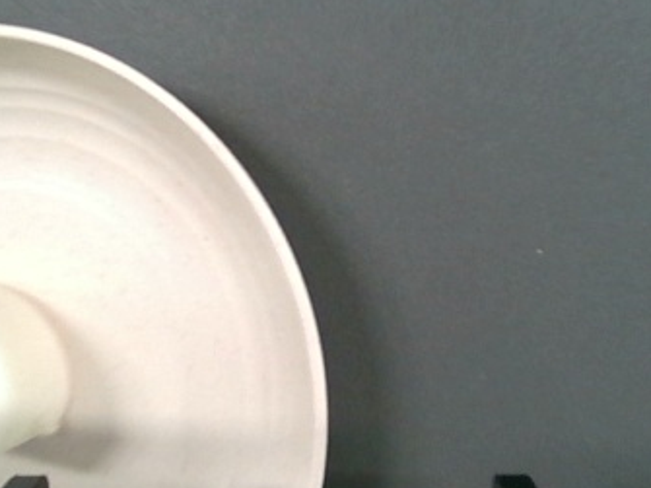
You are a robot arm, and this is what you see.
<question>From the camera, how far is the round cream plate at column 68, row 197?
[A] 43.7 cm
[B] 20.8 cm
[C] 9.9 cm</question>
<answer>B</answer>
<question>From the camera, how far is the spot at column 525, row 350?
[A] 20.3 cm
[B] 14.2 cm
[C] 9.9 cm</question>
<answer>A</answer>
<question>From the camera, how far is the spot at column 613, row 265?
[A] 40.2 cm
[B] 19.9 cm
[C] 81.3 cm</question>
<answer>B</answer>
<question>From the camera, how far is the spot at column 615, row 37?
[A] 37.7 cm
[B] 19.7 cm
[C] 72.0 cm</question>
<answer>B</answer>
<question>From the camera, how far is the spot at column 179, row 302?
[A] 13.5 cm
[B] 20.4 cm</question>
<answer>B</answer>
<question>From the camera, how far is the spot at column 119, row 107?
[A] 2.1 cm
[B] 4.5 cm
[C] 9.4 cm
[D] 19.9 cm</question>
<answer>D</answer>
